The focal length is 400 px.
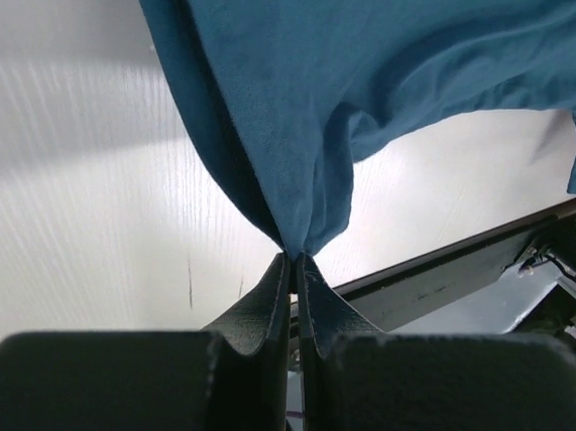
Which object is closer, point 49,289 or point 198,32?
point 198,32

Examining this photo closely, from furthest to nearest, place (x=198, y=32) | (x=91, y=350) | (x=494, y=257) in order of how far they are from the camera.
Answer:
(x=494, y=257) → (x=198, y=32) → (x=91, y=350)

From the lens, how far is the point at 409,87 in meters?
0.24

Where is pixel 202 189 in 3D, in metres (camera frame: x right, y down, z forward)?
(-0.049, -0.014, 0.227)

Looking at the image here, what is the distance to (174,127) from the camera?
19.3 centimetres

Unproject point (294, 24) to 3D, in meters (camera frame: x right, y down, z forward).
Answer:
(0.002, -0.087, 0.180)

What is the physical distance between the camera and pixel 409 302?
53.1cm

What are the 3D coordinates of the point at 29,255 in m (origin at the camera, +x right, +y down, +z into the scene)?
(-0.132, 0.020, 0.203)

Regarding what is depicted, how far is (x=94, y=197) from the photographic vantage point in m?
0.20

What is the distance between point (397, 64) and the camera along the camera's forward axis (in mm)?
229

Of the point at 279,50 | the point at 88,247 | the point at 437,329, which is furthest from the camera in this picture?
the point at 437,329

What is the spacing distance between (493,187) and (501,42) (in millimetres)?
200

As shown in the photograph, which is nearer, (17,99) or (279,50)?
(17,99)

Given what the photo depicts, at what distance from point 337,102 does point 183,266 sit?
0.472ft

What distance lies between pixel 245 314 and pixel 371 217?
262 mm

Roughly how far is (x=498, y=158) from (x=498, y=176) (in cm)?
3.8

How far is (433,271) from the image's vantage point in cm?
49.7

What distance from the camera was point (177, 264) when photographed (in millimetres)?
260

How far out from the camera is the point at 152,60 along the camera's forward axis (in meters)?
0.17

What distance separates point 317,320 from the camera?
0.275 feet

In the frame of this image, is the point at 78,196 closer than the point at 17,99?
No

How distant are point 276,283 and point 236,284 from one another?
0.673ft

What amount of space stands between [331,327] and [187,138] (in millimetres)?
148
